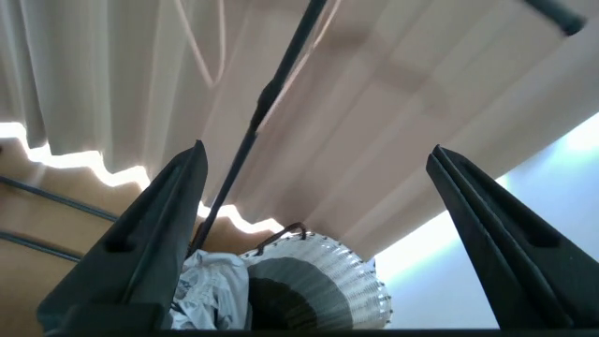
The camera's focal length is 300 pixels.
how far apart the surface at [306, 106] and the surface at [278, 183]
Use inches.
Around 15.2 in
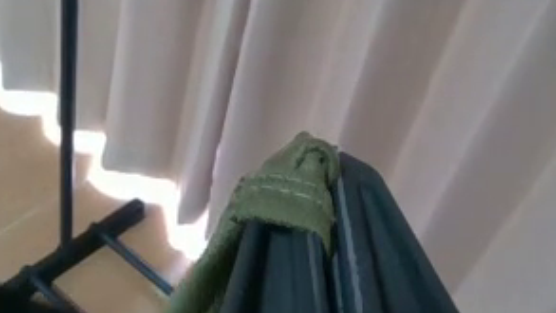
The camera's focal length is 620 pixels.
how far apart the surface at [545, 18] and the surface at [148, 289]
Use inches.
Around 29.8 in
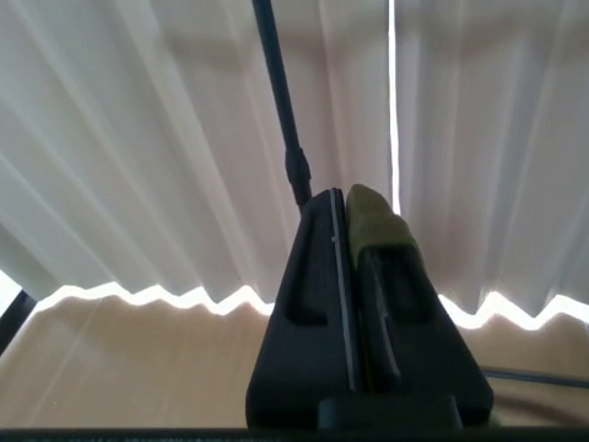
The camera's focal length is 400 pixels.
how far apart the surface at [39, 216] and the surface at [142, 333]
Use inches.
Around 19.3 in
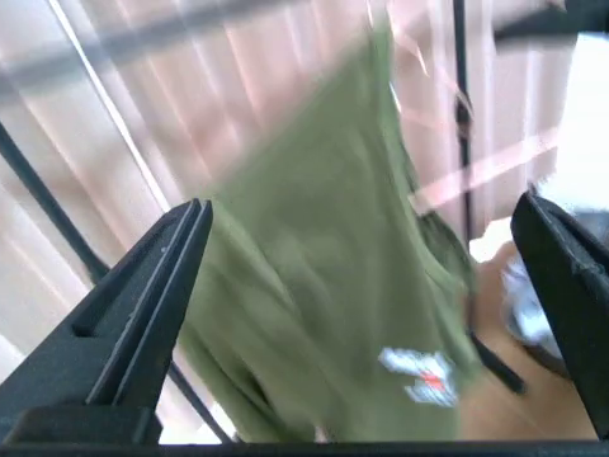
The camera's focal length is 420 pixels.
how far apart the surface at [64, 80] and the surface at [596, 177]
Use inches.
Around 50.9 in
